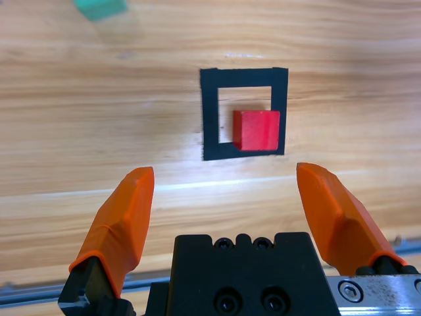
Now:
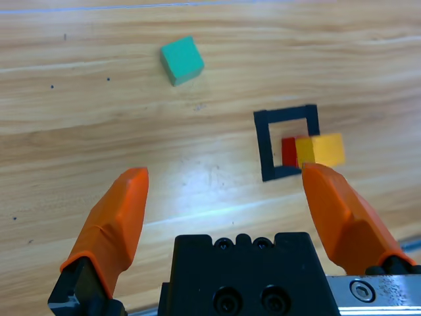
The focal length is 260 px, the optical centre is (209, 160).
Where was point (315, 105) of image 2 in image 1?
[286, 70]
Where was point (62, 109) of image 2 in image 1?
out of view
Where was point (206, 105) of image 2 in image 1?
[136, 53]
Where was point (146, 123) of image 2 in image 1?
[52, 69]
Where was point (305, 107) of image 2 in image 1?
[272, 71]
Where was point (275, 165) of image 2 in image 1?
[221, 141]
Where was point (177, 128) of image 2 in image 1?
[94, 80]
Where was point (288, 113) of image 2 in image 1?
[247, 76]
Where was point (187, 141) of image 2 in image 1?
[107, 98]
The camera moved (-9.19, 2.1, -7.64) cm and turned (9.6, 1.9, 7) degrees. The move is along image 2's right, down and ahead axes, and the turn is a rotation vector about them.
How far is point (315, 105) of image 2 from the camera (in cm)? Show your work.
In image 1: (286, 70)
Lens distortion: small
Without the rotation = (286, 70) rotated by (-9.6, -1.9, -7) degrees = (265, 109)
Disparity in x = 265 - 315 = -50 px
Pixels from centre = 265 - 209 = 56 px
Depth = (focal length * move right - pixels from centre * move ahead) / disparity = (260 * (-9.19) - 56 * (-7.64)) / (-50) = (-2389.4 - (-427.84)) / (-50) = -1961.56 / (-50) = 39.2 cm
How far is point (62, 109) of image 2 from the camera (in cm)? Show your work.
In image 1: out of view, so can't triangulate
Depth ~ 31.9 cm
